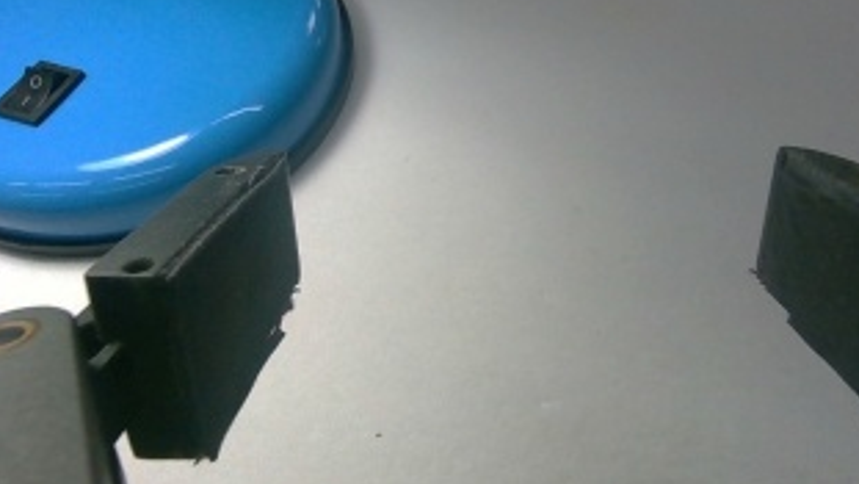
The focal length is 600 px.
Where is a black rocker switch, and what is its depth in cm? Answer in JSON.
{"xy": [48, 81], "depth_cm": 17.1}
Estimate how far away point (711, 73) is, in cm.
21.5
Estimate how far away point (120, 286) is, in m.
0.063
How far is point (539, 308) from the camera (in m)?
0.163
